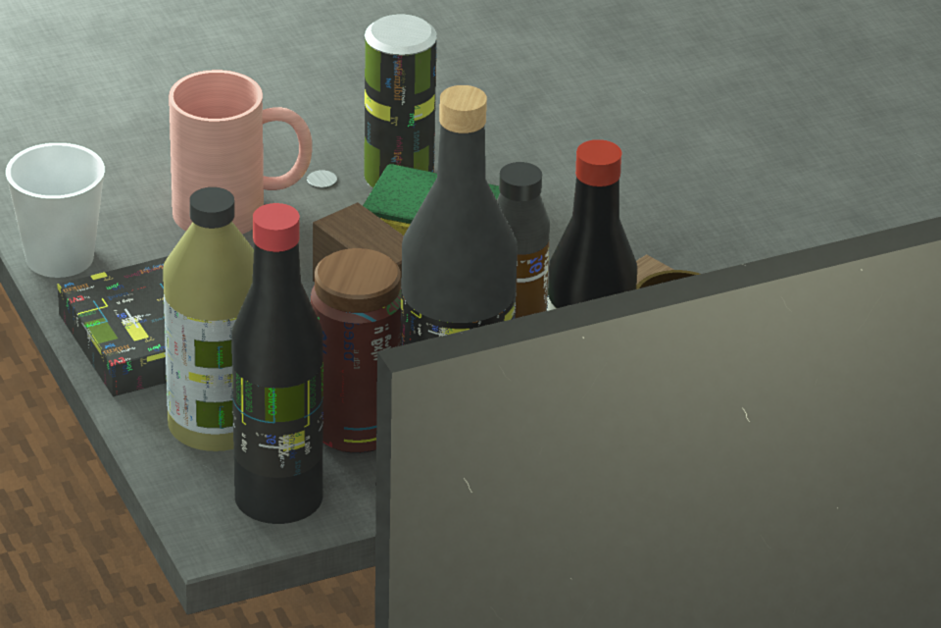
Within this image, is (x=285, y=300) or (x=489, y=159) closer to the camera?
(x=285, y=300)

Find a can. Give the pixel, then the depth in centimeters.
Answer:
[399, 95], 284.5 centimeters

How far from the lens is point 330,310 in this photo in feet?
8.480

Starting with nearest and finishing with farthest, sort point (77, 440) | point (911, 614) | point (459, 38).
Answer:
point (911, 614) < point (459, 38) < point (77, 440)

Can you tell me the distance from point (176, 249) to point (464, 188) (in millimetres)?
221

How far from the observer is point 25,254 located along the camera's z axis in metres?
2.814

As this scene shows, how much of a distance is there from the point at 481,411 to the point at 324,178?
89.4 cm

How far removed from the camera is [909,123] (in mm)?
3001

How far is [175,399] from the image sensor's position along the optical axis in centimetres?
264.0

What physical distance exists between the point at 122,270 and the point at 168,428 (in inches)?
6.12

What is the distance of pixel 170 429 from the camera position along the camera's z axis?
2.668 m

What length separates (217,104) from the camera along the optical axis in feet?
9.393

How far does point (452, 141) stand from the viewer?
247.0 cm

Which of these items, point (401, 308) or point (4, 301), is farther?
point (4, 301)

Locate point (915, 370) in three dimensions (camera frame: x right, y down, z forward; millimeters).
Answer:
(250, 32, 2163)

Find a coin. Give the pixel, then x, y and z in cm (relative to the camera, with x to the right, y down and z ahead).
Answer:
(321, 180), at (-11.3, -10.1, 291.7)

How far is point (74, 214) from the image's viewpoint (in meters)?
2.773

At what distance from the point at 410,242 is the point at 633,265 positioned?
0.166 meters

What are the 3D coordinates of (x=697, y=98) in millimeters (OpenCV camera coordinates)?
(178, -169, 3023)
